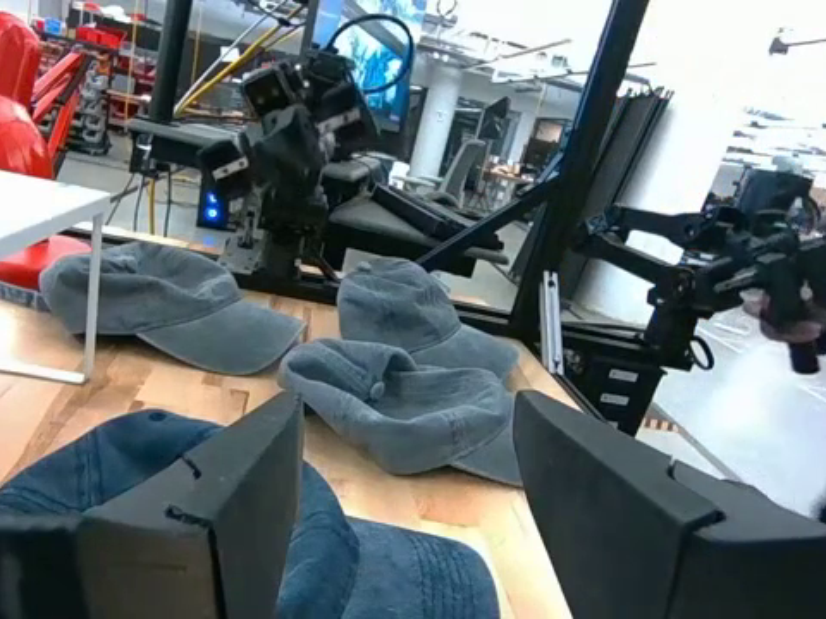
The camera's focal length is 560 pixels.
From the camera's view, which side of the gripper, left or right, is the same side the grey-blue hat near (x=420, y=413) is on?
right
First claim: the grey-blue hat near (x=420, y=413) is nearer the camera than the blue hat near (x=372, y=569). Second claim: the blue hat near (x=372, y=569) is nearer the camera than the grey-blue hat near (x=420, y=413). Which is false, the first claim or the second claim?
the first claim
